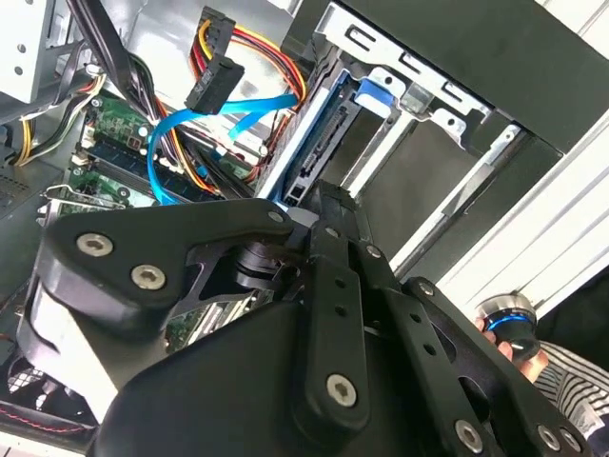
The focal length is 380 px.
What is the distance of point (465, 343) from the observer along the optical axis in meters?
0.103

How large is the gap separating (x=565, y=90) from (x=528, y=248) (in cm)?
30.1

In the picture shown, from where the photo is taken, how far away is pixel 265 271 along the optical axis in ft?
0.357

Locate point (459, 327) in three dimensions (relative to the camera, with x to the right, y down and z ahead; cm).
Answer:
(4.4, 2.8, 10.5)

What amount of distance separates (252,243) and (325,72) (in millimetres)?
145

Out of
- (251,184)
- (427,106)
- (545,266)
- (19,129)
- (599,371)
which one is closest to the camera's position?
(427,106)

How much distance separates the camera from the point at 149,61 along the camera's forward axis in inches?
12.28

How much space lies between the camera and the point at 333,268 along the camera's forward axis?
0.095m

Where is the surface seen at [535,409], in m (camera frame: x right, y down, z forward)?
(0.054, 0.042, 0.086)

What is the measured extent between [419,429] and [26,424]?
1.208ft

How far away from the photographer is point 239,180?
0.290 m

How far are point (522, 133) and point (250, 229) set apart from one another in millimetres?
135

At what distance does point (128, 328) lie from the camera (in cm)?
6.6

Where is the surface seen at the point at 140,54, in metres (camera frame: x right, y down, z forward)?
(-0.134, -0.142, 0.309)

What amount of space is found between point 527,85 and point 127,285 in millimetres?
162

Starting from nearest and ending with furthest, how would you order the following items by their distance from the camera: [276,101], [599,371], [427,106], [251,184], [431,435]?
[431,435], [427,106], [276,101], [251,184], [599,371]

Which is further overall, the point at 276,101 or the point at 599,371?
the point at 599,371

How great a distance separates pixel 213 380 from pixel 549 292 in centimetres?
48.6

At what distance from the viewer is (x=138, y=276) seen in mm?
69

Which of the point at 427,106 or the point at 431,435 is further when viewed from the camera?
the point at 427,106

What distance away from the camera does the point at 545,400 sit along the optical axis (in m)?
0.091

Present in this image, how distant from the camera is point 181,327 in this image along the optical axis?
0.431 m

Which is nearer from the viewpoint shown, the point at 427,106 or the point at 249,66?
the point at 427,106
